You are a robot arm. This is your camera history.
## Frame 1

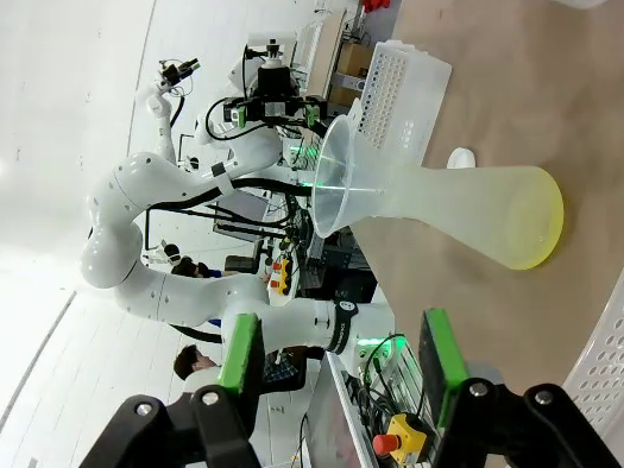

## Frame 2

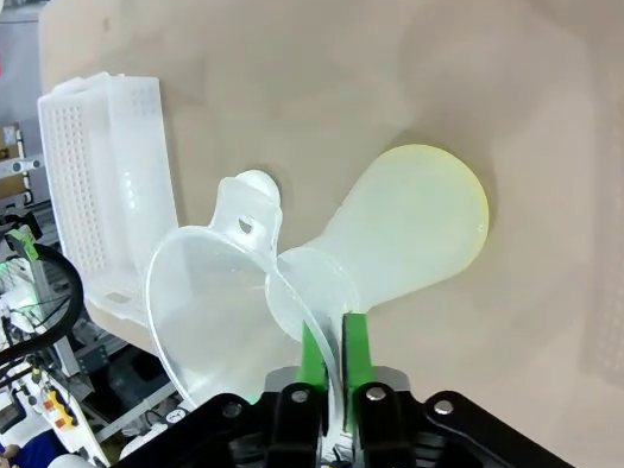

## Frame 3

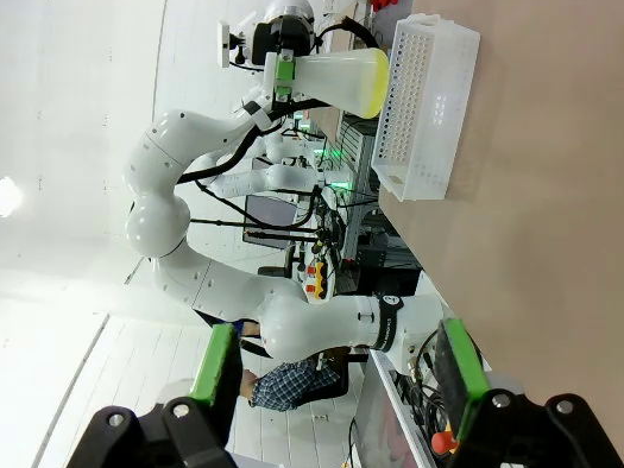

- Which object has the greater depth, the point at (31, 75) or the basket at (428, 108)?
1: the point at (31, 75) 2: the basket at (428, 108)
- 1
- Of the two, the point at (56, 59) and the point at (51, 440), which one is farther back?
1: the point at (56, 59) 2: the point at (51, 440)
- 1
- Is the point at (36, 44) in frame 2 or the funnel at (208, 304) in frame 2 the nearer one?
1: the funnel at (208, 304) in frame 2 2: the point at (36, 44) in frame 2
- 1
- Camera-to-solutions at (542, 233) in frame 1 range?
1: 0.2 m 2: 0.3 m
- 2
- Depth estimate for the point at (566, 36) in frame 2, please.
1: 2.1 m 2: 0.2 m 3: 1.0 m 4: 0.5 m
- 2
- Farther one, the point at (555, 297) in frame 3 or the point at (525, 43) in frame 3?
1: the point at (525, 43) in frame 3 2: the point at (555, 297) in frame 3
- 1
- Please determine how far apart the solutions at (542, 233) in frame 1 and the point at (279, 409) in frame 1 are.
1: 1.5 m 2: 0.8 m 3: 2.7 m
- 3
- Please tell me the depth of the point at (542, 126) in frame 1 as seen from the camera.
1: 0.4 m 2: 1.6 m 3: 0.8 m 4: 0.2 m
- 1
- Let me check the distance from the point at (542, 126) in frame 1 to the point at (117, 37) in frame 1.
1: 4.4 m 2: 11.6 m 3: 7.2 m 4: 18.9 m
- 1
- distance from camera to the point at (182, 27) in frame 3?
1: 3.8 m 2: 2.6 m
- 1
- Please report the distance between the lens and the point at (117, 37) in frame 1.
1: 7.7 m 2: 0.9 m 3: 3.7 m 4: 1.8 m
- 3
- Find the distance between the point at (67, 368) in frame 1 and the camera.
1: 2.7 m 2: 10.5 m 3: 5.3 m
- 1
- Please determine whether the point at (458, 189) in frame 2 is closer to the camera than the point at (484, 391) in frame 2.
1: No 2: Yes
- 2
